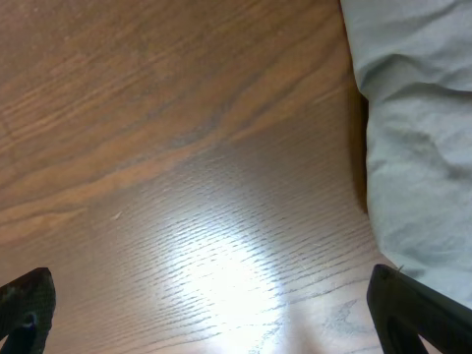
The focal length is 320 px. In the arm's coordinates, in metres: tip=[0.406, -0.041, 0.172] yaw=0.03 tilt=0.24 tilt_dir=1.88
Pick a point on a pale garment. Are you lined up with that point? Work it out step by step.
Pale garment: pixel (447, 197)
Where the gripper would land: (224, 175)
Gap right in the picture: about 0.161 m
Gap up in the picture: about -0.005 m
Picture right, in the arm's axes = (cos(yaw), sin(yaw)) = (cos(0.03), sin(0.03)) = (1.000, 0.030)
Picture up, in the arm's axes = (-sin(yaw), cos(yaw)) = (-0.030, 1.000)
Move = gap right * picture right + gap up * picture up = 0.161 * (1.000, 0.030) + (-0.005) * (-0.030, 1.000) = (0.161, 0.000) m
Target = tip + move = (0.406, -0.041) + (0.161, 0.000) = (0.567, -0.041) m
Distance to move = sqrt(0.161^2 + 0.000^2) = 0.161 m
Lined up (within 0.02 m)? 0.161 >= 0.02, so no
